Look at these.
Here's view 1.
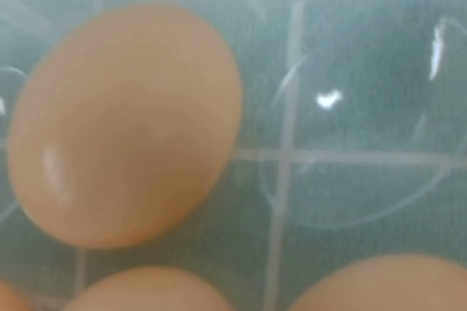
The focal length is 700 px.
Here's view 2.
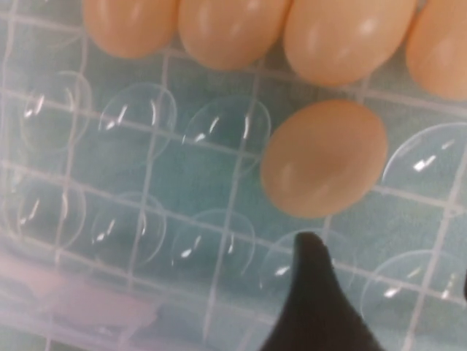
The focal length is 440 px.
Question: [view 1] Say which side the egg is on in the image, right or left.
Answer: left

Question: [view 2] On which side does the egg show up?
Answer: right

